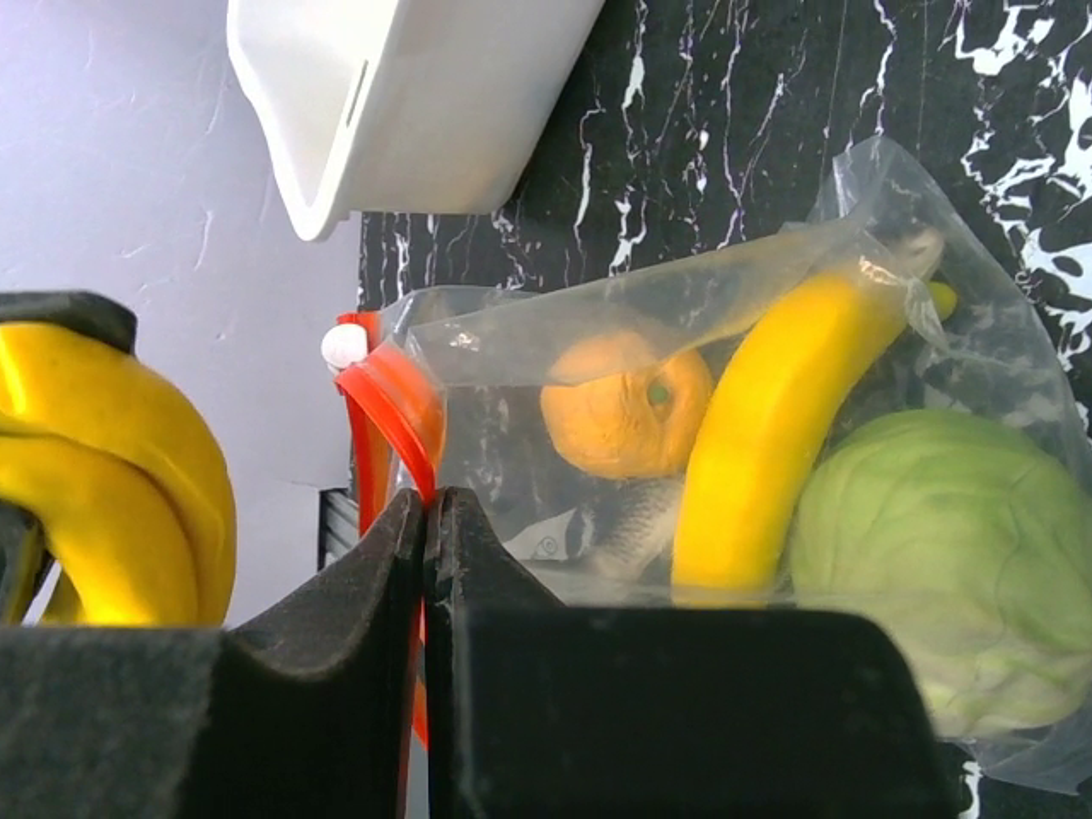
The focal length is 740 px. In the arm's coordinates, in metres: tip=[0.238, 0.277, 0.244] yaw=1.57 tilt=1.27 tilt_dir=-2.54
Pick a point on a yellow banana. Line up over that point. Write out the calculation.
Yellow banana: pixel (823, 333)
Going straight down, the gripper lands at: (883, 478)
Gap right in the image ≈ -0.014 m
Gap up in the image ≈ 0.047 m
Image right, in the arm's axes = (cos(yaw), sin(yaw)) = (cos(1.57), sin(1.57)) = (0.001, 1.000)
Image up, in the arm's axes = (-sin(yaw), cos(yaw)) = (-1.000, 0.001)
Move = gap right × image right + gap up × image up = -0.014 × (0.001, 1.000) + 0.047 × (-1.000, 0.001) = (-0.047, -0.014) m
Target = tip + move = (0.238, 0.277) + (-0.047, -0.014) = (0.191, 0.263) m
Distance to move = √((-0.047)² + (-0.014)²) = 0.049 m
Lined up to begin with (within 0.02 m)? 0.049 ≥ 0.02, so no
